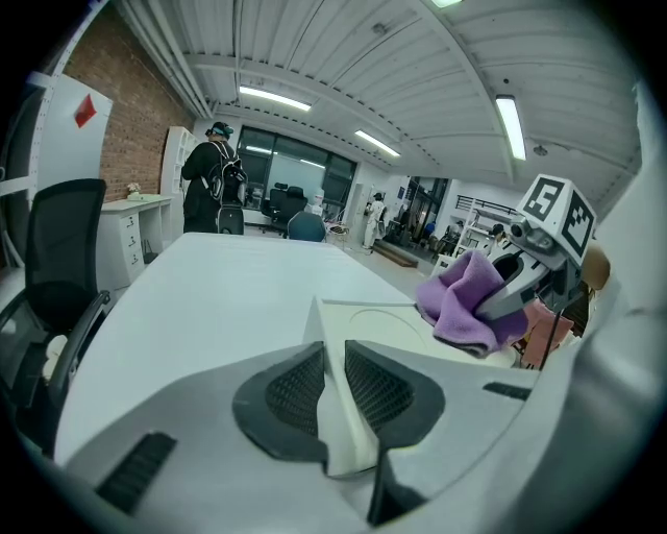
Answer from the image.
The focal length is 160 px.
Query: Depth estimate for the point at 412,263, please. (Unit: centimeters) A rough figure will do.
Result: Approx. 409 centimeters.
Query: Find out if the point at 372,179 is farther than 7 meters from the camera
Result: Nope.
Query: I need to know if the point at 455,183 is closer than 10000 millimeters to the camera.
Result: Yep.
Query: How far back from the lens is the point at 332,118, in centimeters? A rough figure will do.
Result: Approx. 275 centimeters.
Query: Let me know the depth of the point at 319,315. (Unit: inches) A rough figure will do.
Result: Approx. 5 inches.
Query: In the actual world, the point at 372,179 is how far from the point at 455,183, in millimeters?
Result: Approx. 3693 millimeters.
